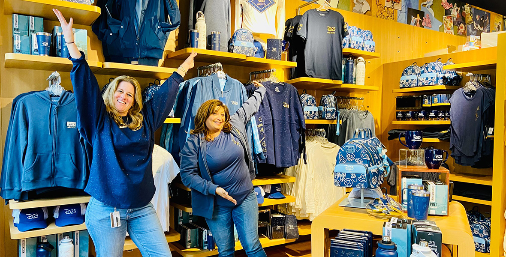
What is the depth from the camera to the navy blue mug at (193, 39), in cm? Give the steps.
Edge pixels: (194, 29), (192, 47)
True span across the view ≈ 16.5 cm
Span in pixels = √((194 - 192)² + (47 - 29)²) = 18 px
Focal length ≈ 400 px
Distance from the camera = focal length · true span / span in pixels = 400 · 16.5 / 18 = 366.7 cm
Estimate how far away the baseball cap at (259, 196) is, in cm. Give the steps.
Edge pixels: (257, 186), (262, 203)
True span across the view ≈ 17.5 cm
Span in pixels = √((262 - 257)² + (203 - 186)²) = 18 px
Distance from the camera = focal length · true span / span in pixels = 400 · 17.5 / 18 = 388.9 cm
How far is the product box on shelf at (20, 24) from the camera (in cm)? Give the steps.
Edge pixels: (20, 14), (20, 35)
True span across the view ≈ 15.3 cm
Span in pixels = 35 - 14 = 21 px
Distance from the camera = focal length · true span / span in pixels = 400 · 15.3 / 21 = 291.4 cm
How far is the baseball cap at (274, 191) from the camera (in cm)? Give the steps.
Edge pixels: (264, 196), (285, 196)
True span across the view ≈ 20.8 cm
Span in pixels = 285 - 264 = 21 px
Distance from the camera = focal length · true span / span in pixels = 400 · 20.8 / 21 = 396.2 cm
